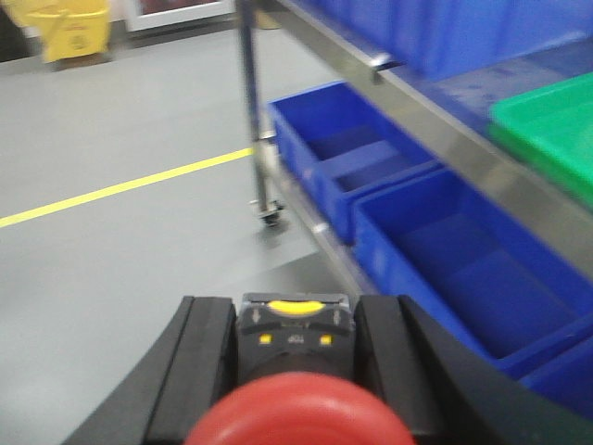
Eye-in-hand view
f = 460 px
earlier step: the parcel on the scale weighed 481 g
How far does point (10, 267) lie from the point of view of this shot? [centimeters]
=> 157 cm.
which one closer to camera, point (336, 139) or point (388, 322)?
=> Point (388, 322).
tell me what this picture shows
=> a black gripper with a red part points toward a metal rack holding blue bins, with a grey floor off to the left.
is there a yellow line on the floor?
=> yes, a yellow line runs across the grey floor.
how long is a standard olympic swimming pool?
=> 50 metres
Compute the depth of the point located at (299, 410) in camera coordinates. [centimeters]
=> 7 cm.
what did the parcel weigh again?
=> it weighed 481 g.
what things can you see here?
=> blue bins, a metal rack, a green tray, grey floor, a black and red gripper
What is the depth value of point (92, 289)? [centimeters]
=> 149 cm.
